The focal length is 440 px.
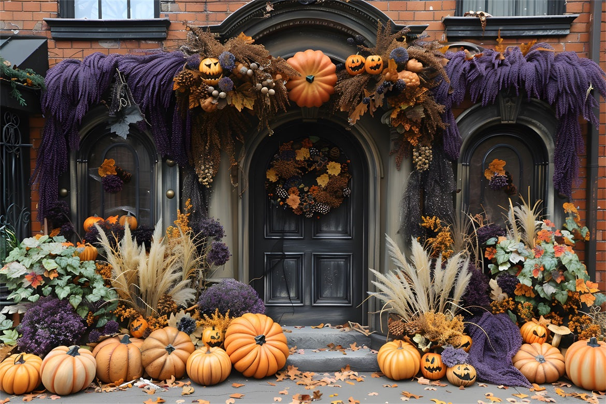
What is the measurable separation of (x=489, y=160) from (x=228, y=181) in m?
3.20

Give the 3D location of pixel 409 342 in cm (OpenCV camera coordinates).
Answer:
(114, 150, 471)

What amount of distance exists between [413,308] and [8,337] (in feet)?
13.9

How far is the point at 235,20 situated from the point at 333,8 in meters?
1.10

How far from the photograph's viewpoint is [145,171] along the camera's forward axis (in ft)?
17.8

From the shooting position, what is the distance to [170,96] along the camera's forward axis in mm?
4957

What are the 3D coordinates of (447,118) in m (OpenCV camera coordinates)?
(1.65, -0.95, 5.02)

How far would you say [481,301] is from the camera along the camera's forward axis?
4.81 metres

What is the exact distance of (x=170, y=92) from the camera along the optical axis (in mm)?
4938

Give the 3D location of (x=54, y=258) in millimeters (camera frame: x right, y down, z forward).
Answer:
(-2651, 604, 4695)

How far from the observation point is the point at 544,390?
4219 mm

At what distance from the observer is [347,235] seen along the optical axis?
5672mm

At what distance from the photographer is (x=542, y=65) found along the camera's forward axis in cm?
494

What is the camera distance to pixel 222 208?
5184 mm

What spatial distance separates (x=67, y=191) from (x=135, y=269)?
1454 mm

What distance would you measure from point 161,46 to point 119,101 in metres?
0.96

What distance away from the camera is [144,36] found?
212 inches

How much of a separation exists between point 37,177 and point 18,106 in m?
0.84
